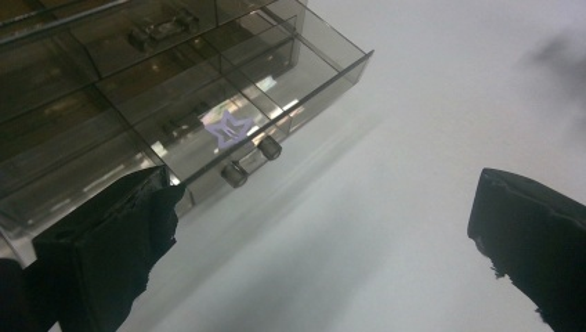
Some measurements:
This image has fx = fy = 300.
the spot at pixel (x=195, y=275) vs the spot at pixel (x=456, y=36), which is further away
the spot at pixel (x=456, y=36)
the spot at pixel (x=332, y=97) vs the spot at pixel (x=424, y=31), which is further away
the spot at pixel (x=424, y=31)
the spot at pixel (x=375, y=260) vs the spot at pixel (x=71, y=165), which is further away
the spot at pixel (x=375, y=260)
